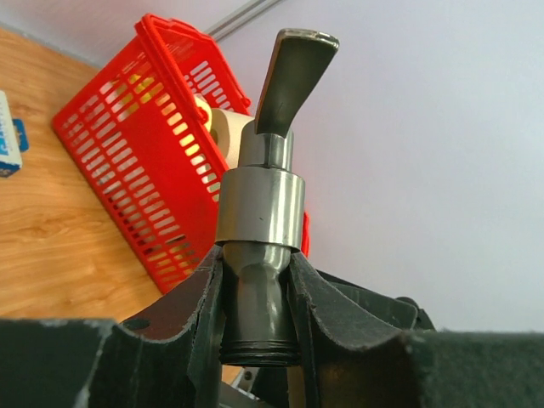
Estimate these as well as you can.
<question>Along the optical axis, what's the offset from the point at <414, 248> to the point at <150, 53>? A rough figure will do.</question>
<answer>Roughly -13 inches.</answer>
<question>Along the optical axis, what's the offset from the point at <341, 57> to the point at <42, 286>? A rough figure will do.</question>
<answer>Roughly -15 inches.</answer>
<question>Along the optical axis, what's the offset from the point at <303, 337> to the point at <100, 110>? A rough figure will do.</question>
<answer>Roughly 18 inches.</answer>
